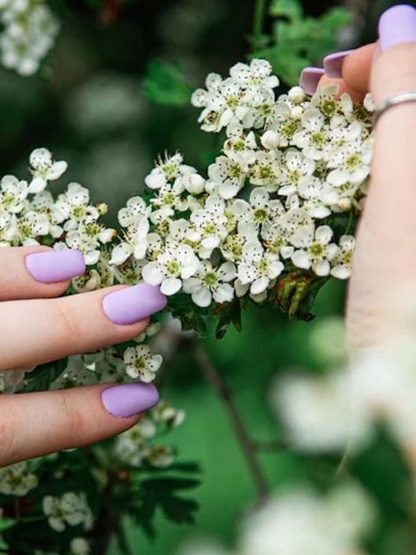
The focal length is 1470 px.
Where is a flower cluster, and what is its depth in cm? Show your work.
Pixel: (251, 194)
Edges: (131, 281), (369, 99)
Apparent size = sqrt((369 - 131)^2 + (281 - 99)^2) = 300 px
True size: about 7.0 cm
Distance from the camera = focal length * true size / apparent size = 1470 * 7.0 / 300 = 34.3 cm
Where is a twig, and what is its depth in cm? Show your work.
Pixel: (233, 419)
Edges: (195, 340), (268, 497)
Apparent size = sqrt((268 - 195)^2 + (497 - 340)^2) = 173 px
True size: about 5.9 cm
Distance from the camera = focal length * true size / apparent size = 1470 * 5.9 / 173 = 50.1 cm
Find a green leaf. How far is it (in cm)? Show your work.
Pixel: (165, 501)
Edges: (132, 514), (199, 482)
Apparent size = sqrt((199 - 132)^2 + (514 - 482)^2) = 74 px
True size: about 2.2 cm
Distance from the camera = focal length * true size / apparent size = 1470 * 2.2 / 74 = 43.7 cm
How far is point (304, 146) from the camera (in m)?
0.345
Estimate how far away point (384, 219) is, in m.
0.316
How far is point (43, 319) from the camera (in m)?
0.326
